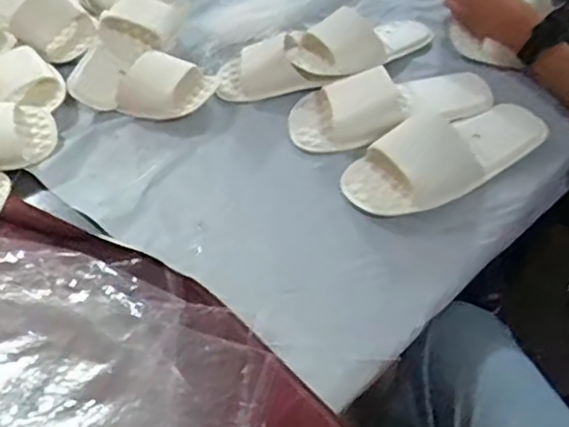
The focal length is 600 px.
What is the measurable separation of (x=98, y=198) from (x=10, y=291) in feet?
0.49

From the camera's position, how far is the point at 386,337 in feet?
2.00

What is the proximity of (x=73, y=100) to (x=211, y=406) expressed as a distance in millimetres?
457

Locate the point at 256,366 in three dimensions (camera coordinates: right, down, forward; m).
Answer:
(-0.027, 0.148, 0.585)

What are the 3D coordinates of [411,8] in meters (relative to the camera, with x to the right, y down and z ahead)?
(0.196, -0.318, 0.932)

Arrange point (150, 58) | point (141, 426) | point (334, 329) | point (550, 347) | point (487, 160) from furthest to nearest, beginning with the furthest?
point (550, 347) > point (150, 58) > point (487, 160) > point (334, 329) > point (141, 426)

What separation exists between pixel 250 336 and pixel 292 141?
0.27 m

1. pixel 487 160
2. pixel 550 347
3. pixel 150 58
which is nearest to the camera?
pixel 487 160

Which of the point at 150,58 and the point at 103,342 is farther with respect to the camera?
the point at 150,58

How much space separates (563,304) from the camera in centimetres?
89.1

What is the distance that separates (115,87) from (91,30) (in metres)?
0.11

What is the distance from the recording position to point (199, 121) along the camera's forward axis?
78.4 centimetres

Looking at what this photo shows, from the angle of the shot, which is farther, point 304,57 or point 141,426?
point 304,57

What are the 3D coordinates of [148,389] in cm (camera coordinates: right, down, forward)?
(-12.8, 16.5, 56.6)

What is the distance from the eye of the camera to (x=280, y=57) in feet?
2.54

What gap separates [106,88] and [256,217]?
0.946ft

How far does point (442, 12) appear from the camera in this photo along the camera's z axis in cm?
90.9

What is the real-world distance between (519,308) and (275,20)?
567 mm

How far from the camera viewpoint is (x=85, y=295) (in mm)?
615

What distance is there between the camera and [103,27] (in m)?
0.83

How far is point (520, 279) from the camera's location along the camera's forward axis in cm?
89.8

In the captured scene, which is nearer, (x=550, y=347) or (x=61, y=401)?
(x=61, y=401)

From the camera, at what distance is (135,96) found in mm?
799
